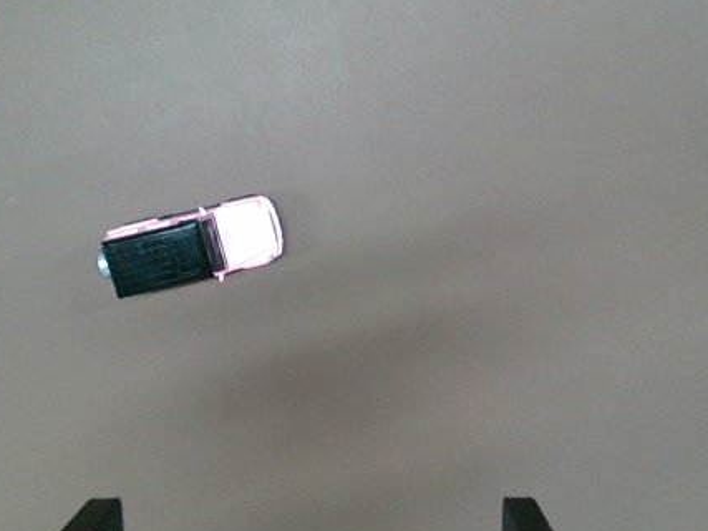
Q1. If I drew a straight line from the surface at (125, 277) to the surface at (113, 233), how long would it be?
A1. That's roughly 36 mm.

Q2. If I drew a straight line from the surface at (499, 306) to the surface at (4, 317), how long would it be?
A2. That's roughly 394 mm.

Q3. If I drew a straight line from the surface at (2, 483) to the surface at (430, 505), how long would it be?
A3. That's roughly 359 mm.

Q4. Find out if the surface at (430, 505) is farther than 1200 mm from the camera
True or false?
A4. false

